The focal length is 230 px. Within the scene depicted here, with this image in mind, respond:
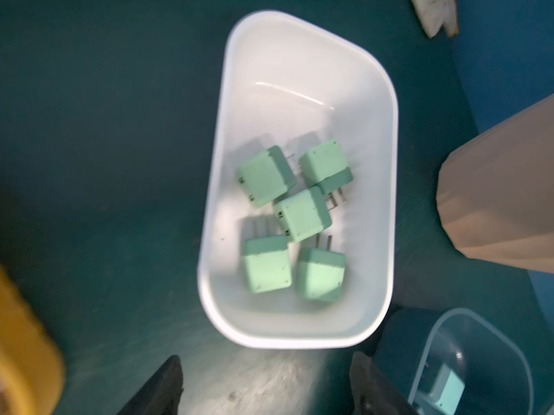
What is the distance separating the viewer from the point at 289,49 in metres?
0.22

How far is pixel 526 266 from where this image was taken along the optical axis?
26.2 cm

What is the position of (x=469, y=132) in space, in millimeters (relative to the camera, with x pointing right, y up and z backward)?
(279, 102, -355)

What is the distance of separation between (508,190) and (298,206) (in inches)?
8.36

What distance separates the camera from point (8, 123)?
0.559 ft

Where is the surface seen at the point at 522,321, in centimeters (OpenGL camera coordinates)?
(36.7, -16.0, -35.5)

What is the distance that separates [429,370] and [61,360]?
0.36 m

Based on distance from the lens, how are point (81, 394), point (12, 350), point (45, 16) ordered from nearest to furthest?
1. point (12, 350)
2. point (81, 394)
3. point (45, 16)

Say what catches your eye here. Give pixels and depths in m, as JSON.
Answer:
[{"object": "white bin", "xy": [298, 53], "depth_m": 0.221}]

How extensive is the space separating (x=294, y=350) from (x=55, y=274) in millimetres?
214

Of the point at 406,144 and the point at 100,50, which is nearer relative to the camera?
the point at 100,50

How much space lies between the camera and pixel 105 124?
193 mm

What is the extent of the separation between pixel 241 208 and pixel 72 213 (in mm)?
136

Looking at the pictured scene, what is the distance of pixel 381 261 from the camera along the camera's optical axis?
0.21 meters

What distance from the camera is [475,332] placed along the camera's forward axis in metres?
0.27

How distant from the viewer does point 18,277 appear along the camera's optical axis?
0.16m

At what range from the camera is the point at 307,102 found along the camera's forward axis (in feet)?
0.86
